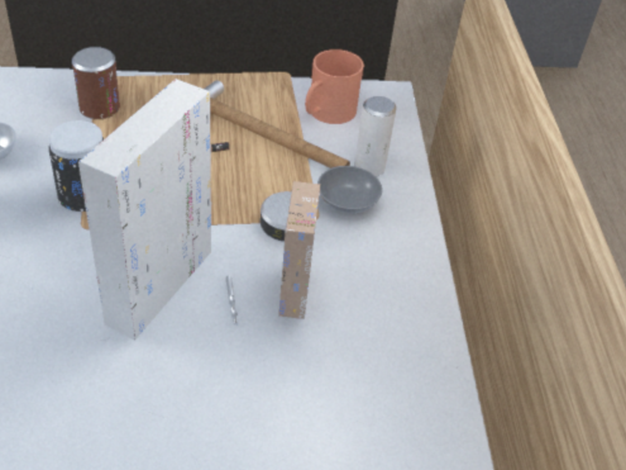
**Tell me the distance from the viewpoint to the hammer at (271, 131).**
The hammer at (271, 131) sits about 1.36 m away.

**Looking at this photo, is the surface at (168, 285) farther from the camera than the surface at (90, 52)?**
No.

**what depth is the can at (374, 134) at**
1.27 m or so.

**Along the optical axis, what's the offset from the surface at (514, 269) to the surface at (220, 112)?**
The surface at (220, 112) is farther by 0.26 m.

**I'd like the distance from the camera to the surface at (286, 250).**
It's 1.01 m away.

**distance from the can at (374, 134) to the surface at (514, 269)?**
Roughly 0.30 m in a straight line.

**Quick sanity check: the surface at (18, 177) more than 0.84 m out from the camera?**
Yes.

